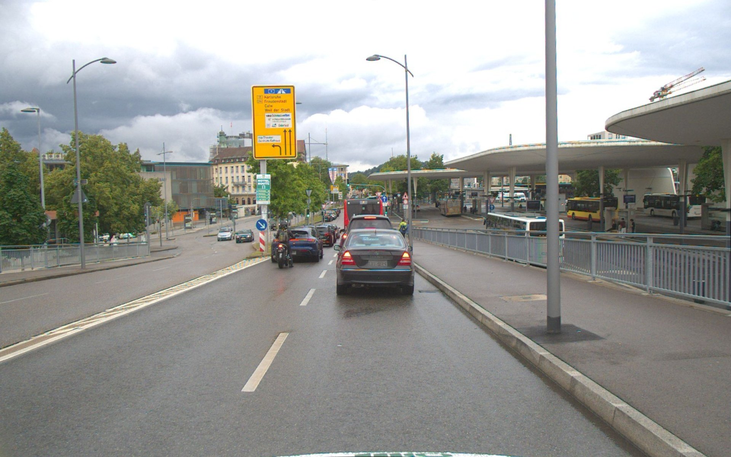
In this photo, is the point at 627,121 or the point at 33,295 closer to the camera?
the point at 33,295

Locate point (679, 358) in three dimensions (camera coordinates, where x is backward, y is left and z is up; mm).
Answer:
(-5974, -2992, -1235)

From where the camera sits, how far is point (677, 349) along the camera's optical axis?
6355mm

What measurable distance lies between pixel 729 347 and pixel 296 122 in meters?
28.3

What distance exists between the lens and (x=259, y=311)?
35.2ft

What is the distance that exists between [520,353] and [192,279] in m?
13.3

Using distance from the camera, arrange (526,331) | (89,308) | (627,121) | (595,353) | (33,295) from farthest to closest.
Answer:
1. (627,121)
2. (33,295)
3. (89,308)
4. (526,331)
5. (595,353)

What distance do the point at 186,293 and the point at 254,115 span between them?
2044 cm

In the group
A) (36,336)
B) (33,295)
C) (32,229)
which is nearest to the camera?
(36,336)

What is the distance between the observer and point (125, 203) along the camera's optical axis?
197 feet

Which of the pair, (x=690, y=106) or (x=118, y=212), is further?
(x=118, y=212)

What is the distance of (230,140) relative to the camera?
32229 millimetres

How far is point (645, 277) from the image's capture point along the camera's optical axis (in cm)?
1078

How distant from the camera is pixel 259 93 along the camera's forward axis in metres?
32.6

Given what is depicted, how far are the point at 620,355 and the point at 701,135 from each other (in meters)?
20.6

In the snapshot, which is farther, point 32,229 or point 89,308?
point 32,229

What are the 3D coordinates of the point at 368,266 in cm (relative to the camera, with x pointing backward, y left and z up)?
(-1262, 7, -80)

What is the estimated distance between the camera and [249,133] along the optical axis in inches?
1283

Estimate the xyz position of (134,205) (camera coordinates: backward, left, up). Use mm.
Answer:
(-59822, 23040, 1801)

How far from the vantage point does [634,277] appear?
37.1 ft

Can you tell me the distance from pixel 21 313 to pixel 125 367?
254 inches

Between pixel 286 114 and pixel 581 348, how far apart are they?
91.2 ft

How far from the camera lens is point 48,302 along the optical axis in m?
13.3
